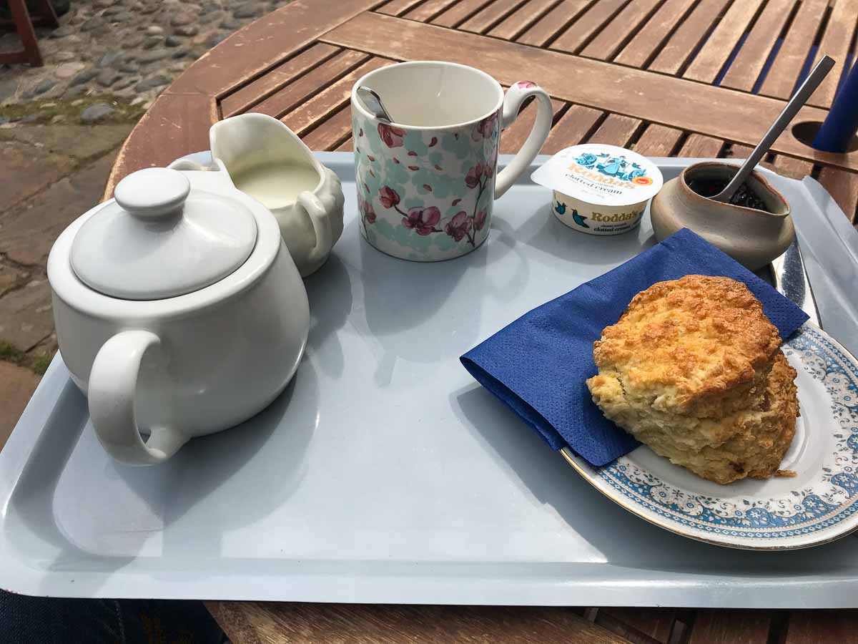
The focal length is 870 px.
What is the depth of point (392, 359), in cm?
44.6
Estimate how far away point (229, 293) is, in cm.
35.5
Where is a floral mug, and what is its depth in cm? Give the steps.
Position in the image: (436, 155)
Endpoints: (390, 253), (477, 69)
Apparent size = √((477 - 390)² + (253 - 69)²) = 204 px
True size ≈ 11.5 cm
Distance from the camera = focal length · true size / apparent size = 870 · 11.5 / 204 = 49.0 cm
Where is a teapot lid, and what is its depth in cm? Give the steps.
Position in the image: (161, 237)
Endpoints: (72, 253), (256, 222)
Apparent size = √((256 - 72)² + (253 - 222)²) = 187 px
True size ≈ 7.7 cm
Distance from the camera = focal length · true size / apparent size = 870 · 7.7 / 187 = 35.8 cm
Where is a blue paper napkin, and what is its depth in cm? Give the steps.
Position in the image: (570, 334)
Endpoints: (503, 401), (734, 262)
Apparent size = √((734 - 503)² + (401 - 262)²) = 270 px
True size ≈ 13.4 cm
Distance from the camera = focal length · true size / apparent size = 870 · 13.4 / 270 = 43.2 cm
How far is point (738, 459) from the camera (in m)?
0.378
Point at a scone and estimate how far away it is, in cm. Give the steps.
Position in the image: (698, 378)
Endpoints: (628, 308), (781, 459)
Apparent size = √((781 - 628)² + (459 - 308)²) = 215 px
True size ≈ 9.6 cm
Distance from the camera = focal length · true size / apparent size = 870 · 9.6 / 215 = 38.8 cm
